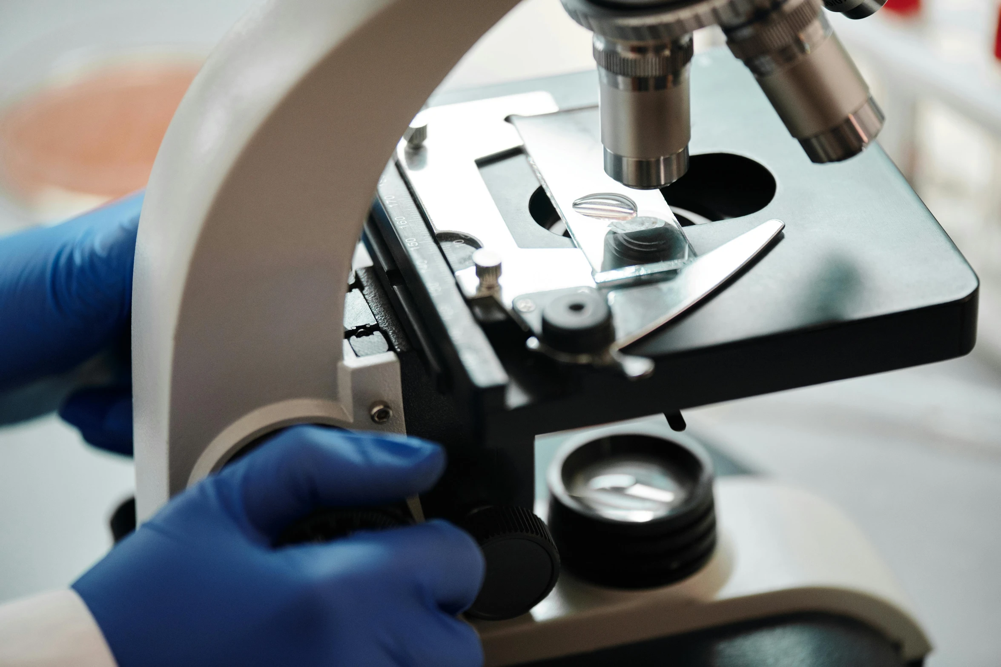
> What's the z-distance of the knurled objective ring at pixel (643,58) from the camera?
32.6 cm
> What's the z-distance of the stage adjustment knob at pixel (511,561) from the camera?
37.2 cm
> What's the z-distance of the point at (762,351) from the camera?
34.2 cm
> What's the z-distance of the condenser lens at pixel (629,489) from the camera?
42.6 cm
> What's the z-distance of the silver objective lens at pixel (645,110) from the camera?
33.7 cm
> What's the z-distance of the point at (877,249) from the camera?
36.3 cm
